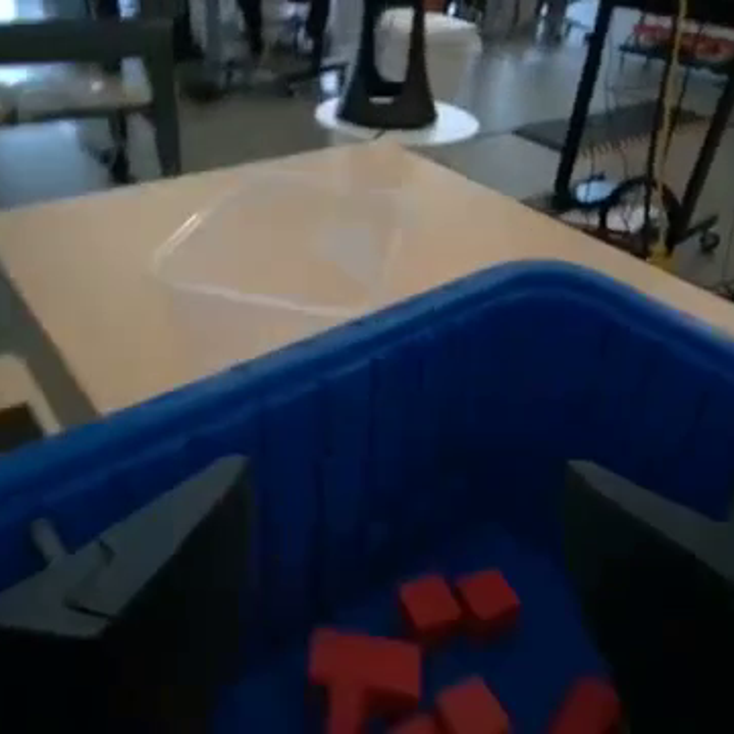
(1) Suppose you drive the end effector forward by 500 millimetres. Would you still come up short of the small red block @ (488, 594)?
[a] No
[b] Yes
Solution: [a] No
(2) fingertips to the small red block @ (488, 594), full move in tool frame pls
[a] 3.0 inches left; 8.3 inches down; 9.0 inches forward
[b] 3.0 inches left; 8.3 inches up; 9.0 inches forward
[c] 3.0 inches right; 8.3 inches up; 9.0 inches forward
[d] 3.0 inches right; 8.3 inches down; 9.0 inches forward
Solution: [d] 3.0 inches right; 8.3 inches down; 9.0 inches forward
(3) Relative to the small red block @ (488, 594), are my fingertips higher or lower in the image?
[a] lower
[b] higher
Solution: [b] higher
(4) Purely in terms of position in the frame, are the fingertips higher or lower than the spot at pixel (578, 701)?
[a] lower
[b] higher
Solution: [b] higher
